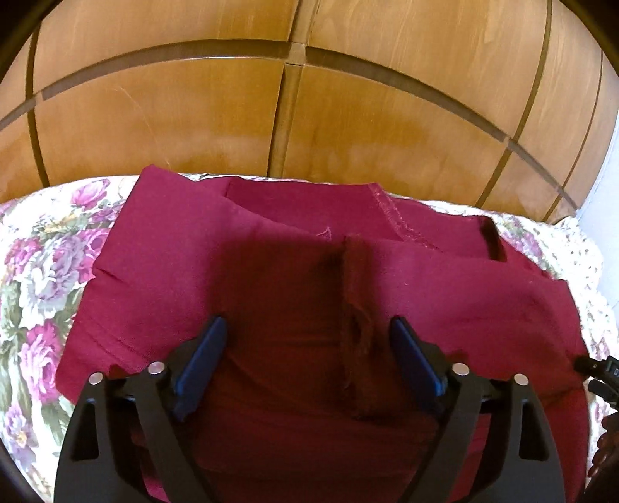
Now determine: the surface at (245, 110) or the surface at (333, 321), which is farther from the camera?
My answer is the surface at (245, 110).
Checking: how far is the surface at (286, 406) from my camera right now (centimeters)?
About 9.1 centimetres.
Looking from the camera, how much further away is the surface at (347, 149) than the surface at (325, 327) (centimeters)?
Just about 16.7 centimetres.
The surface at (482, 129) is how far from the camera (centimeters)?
Its depth is about 27.0 centimetres.
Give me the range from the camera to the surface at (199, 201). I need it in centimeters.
It's 13.7 centimetres away.
